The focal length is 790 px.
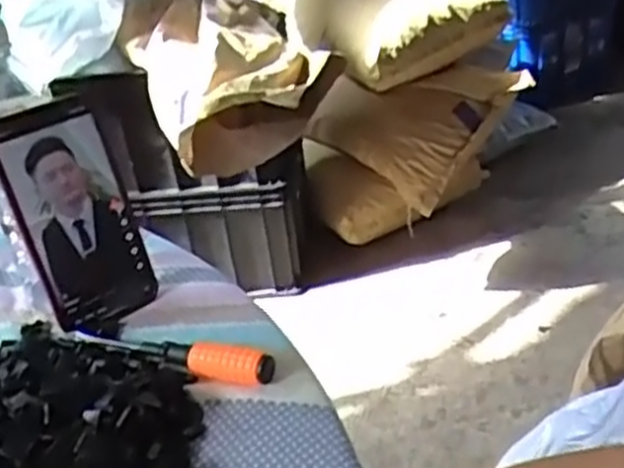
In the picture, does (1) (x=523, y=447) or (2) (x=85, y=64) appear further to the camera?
(2) (x=85, y=64)

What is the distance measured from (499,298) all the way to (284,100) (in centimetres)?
79.0

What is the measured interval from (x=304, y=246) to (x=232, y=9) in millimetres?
643

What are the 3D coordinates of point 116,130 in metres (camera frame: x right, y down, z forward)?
(-0.471, -0.248, 1.931)

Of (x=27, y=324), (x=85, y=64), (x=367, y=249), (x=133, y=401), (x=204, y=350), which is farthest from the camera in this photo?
(x=367, y=249)

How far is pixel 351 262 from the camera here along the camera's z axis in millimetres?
2281

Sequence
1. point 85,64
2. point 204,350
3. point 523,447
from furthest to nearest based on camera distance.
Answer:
1. point 85,64
2. point 523,447
3. point 204,350

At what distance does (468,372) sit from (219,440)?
4.369 ft

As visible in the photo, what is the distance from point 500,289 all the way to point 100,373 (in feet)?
5.379

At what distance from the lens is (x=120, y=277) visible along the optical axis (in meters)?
0.593

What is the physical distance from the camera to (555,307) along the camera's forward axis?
190.2 centimetres

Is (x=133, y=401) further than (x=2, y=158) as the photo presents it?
No

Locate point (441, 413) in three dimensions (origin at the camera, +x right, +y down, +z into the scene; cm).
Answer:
(26.8, 37.0, 162.5)

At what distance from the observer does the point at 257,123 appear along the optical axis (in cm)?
174.7

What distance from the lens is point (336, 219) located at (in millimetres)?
2302

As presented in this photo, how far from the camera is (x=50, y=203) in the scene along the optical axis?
0.553 m

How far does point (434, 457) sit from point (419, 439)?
5.8cm

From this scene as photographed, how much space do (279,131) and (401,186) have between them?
0.540 meters

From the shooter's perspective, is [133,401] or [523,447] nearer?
[133,401]

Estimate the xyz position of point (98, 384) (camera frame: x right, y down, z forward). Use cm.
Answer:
(-12.7, 8.9, 47.7)

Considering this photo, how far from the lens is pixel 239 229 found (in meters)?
2.053

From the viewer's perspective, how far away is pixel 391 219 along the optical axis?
2.256 m

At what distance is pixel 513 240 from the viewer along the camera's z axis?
218.1cm
